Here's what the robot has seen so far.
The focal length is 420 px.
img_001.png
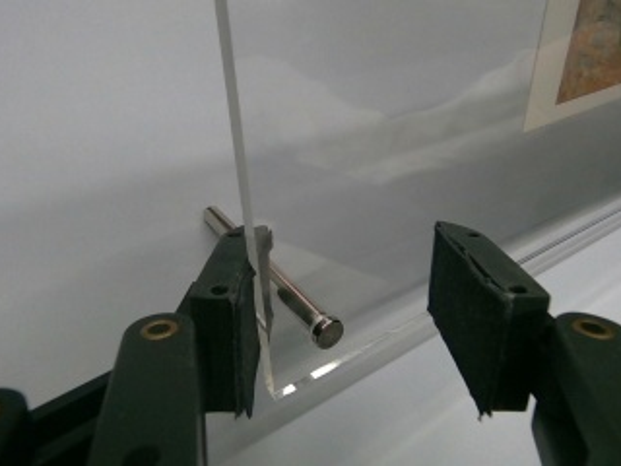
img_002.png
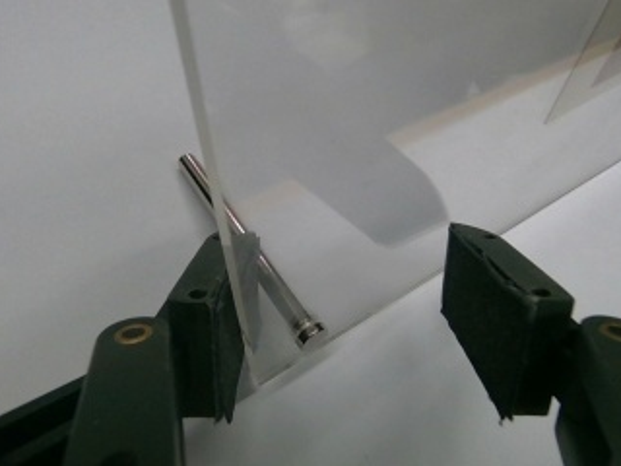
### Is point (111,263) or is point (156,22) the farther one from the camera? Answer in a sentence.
That would be point (156,22).

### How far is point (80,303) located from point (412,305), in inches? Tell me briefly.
Around 3 in, point to point.

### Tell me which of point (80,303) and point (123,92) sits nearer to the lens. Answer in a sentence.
Point (80,303) is closest.

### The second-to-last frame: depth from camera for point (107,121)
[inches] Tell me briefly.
About 6 in from the camera.

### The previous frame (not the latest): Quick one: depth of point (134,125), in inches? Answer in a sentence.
It's 6 in away.

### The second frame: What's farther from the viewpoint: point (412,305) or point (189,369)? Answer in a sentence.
It's point (412,305).

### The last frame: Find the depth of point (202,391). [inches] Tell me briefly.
3 in or so.

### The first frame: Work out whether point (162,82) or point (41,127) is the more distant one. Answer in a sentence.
It would be point (162,82).

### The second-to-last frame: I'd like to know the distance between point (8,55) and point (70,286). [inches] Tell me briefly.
4 in

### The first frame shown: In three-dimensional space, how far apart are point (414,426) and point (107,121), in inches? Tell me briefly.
Close to 6 in.

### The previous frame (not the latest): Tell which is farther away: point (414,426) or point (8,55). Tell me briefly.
Point (8,55), I'd say.

